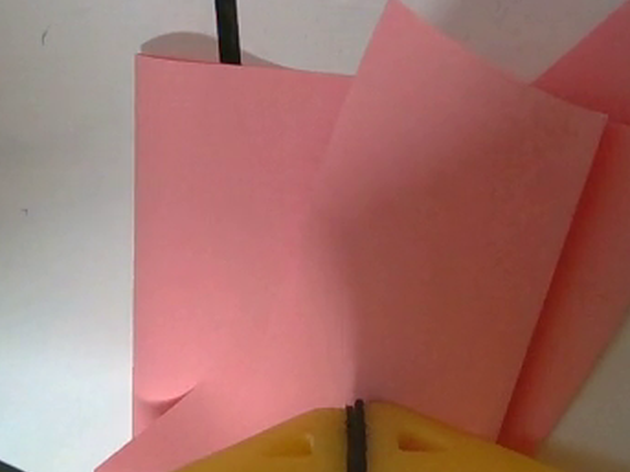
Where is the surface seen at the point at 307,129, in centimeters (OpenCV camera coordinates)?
(-0.1, -1.3, 9.1)

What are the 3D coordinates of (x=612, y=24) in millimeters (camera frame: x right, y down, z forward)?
(29, -20, 67)

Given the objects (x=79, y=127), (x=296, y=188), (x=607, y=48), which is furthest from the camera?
(x=79, y=127)

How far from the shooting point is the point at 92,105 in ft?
0.385

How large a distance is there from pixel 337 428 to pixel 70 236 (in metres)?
0.067

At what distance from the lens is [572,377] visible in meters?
0.078

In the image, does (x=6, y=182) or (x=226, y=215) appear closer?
(x=226, y=215)

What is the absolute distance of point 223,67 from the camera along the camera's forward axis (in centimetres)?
9.6

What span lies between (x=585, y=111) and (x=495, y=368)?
0.100 feet

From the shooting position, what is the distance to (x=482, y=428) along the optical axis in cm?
8.4

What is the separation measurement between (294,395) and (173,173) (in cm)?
3.6

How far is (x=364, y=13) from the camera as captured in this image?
0.083m

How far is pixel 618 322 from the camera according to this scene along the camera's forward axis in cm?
7.3

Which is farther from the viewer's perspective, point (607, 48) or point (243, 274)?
point (243, 274)

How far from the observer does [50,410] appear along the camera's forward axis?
0.473 ft

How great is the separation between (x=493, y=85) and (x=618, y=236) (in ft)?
0.064

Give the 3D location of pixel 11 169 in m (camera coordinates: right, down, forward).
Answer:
(-0.056, -0.012, 0.135)

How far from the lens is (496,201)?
0.248ft

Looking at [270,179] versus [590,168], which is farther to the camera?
[270,179]

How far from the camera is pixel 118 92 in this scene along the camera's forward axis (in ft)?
0.369

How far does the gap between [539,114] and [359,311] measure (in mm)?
34

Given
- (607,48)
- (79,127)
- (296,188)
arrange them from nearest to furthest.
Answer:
(607,48) → (296,188) → (79,127)
